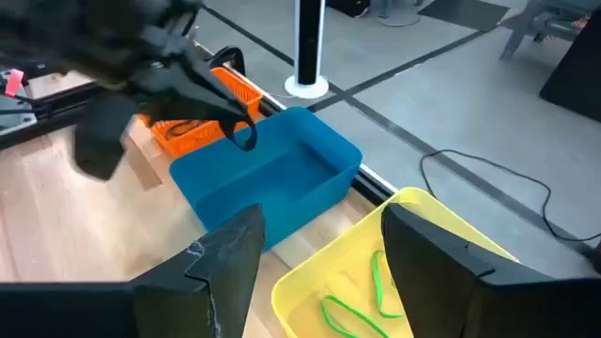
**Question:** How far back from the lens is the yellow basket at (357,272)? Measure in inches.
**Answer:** 12.2in.

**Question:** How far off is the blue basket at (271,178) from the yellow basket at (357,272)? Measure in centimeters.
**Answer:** Close to 15.8cm.

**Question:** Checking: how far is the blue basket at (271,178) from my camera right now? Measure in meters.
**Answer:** It's about 0.397m away.

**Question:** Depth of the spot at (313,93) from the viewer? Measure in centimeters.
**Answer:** Looks like 198.1cm.

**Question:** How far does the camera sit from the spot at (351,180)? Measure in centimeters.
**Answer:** Roughly 34.8cm from the viewpoint.

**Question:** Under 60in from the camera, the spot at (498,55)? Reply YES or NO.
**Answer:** NO

